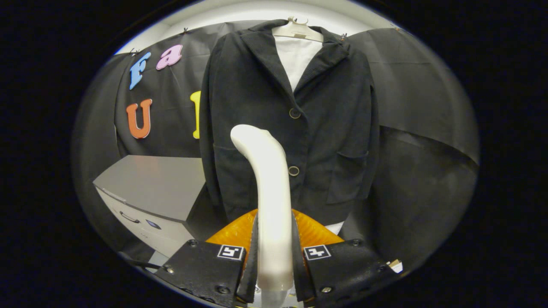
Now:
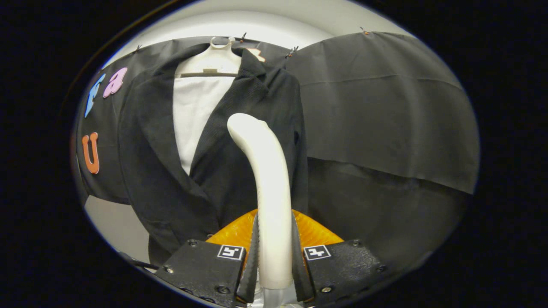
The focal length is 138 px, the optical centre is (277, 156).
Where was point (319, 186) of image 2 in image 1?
[381, 154]
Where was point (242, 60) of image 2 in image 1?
[323, 33]
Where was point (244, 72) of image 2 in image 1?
[329, 39]
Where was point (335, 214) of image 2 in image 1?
[393, 183]
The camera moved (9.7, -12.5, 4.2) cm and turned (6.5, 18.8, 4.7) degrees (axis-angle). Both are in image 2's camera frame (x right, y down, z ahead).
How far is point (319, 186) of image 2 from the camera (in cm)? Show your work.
In image 1: (381, 154)
Lens distortion: too large to triangulate
Depth ≈ 55.2 cm
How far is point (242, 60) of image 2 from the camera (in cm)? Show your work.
In image 1: (323, 33)
Lens distortion: too large to triangulate
Depth ≈ 19.8 cm
